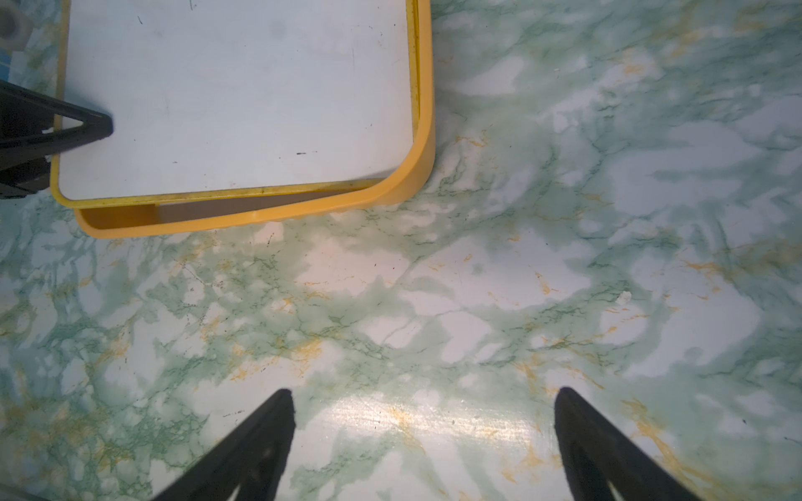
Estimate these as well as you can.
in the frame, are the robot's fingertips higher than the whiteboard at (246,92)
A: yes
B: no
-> B: no
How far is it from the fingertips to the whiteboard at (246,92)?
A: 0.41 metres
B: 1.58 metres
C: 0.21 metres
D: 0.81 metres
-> C: 0.21 metres
